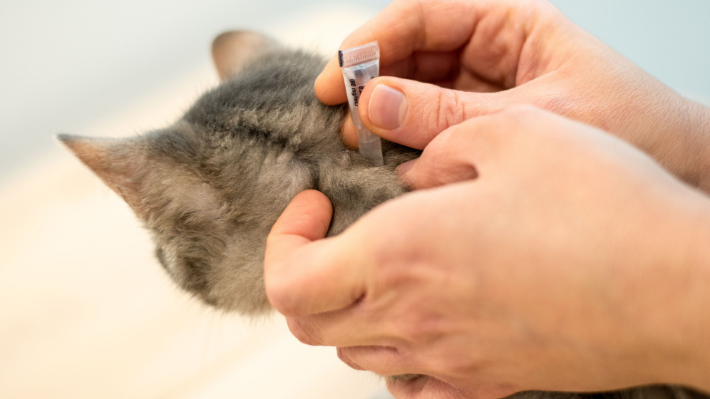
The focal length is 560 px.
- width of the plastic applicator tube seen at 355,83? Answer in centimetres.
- 1.3 centimetres.
